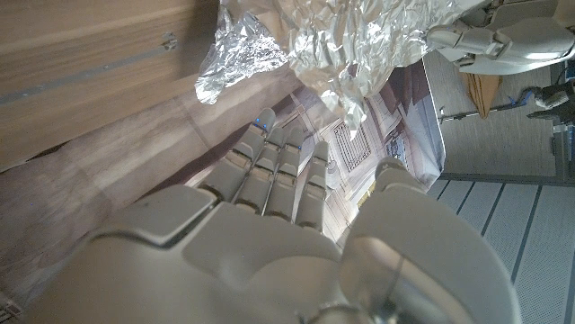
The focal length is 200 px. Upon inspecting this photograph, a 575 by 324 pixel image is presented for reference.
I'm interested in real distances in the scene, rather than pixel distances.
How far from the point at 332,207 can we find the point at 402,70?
0.726 meters

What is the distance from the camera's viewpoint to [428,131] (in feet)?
3.522

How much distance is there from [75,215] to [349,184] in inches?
31.79

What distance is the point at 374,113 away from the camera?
0.854 metres

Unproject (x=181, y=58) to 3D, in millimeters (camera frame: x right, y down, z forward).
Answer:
(-184, -170, 333)

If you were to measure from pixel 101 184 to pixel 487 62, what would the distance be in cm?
71.2

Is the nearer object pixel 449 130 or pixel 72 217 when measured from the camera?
pixel 72 217

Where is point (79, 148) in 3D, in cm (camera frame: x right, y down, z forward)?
(-45.5, -4.2, 43.0)

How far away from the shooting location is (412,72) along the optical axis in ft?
3.332

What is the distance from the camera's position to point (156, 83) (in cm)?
37.2

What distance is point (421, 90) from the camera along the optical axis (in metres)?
1.045

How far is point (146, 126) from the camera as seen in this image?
48.7 cm

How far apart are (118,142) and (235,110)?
0.288m

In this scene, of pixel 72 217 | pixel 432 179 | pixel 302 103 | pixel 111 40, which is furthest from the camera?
pixel 432 179

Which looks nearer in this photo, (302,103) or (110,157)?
(110,157)

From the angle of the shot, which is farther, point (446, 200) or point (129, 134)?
point (446, 200)

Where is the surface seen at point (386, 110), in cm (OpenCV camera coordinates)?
(43.5, -24.7, 90.9)

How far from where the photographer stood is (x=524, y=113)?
4.863 ft

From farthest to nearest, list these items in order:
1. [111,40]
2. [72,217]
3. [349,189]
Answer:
1. [349,189]
2. [72,217]
3. [111,40]

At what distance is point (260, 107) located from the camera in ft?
2.049

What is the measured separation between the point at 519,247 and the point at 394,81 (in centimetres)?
137.8

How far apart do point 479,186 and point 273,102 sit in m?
2.180

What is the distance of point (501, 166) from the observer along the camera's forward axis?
5.750 ft
